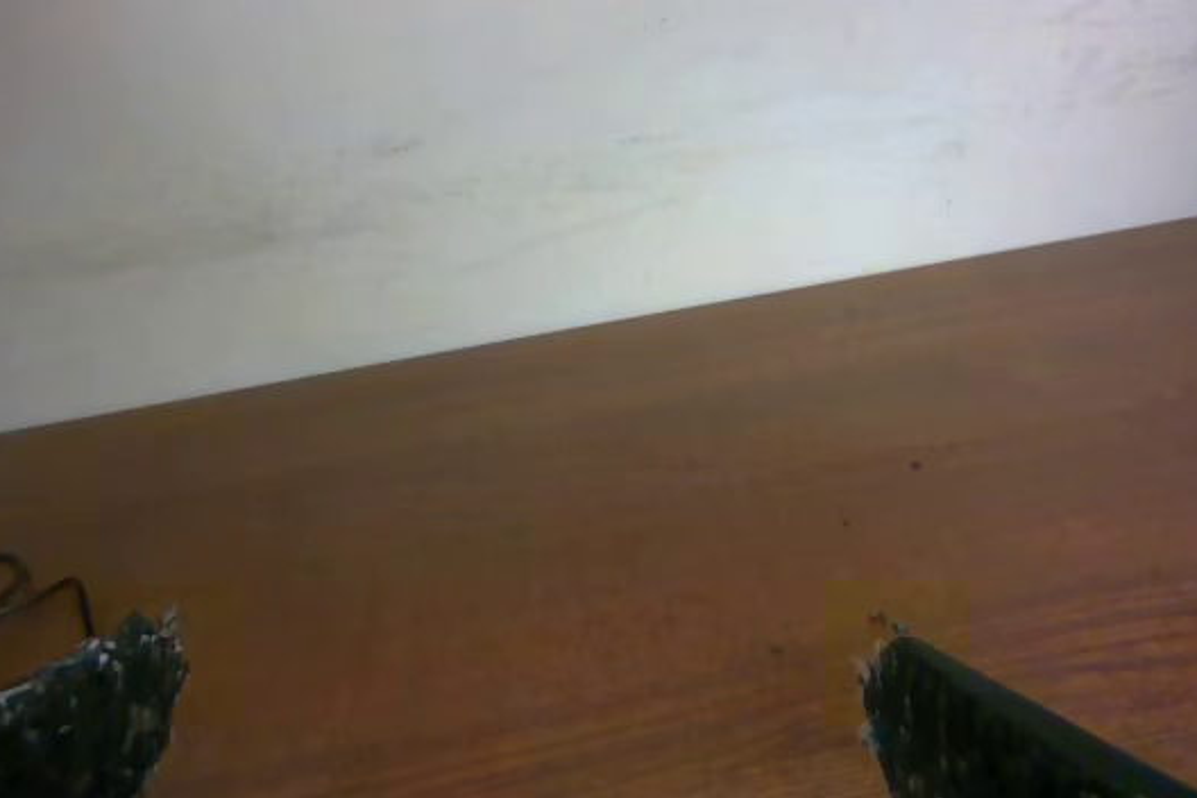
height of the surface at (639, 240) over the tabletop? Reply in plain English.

Measured up from the tabletop, the surface at (639, 240) is at 2.6 inches.

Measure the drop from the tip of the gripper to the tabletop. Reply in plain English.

The fingertips are 7.0 inches off the tabletop.

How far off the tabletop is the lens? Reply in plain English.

The lens's height over the tabletop is 9.9 inches.

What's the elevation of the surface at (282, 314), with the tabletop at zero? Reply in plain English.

Relative to the tabletop, the height of the surface at (282, 314) is 2.2 inches.

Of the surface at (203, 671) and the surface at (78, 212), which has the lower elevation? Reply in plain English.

The one that's lower is the surface at (203, 671).

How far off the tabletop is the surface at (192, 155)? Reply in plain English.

The surface at (192, 155) is 7.5 inches above the tabletop.

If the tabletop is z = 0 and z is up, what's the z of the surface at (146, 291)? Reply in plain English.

Measured up from the tabletop, the surface at (146, 291) is at 3.7 inches.

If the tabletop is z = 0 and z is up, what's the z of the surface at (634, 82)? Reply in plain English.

Measured up from the tabletop, the surface at (634, 82) is at 7.4 inches.

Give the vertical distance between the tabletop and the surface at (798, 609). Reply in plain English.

The surface at (798, 609) is 0.0 inches above the tabletop.

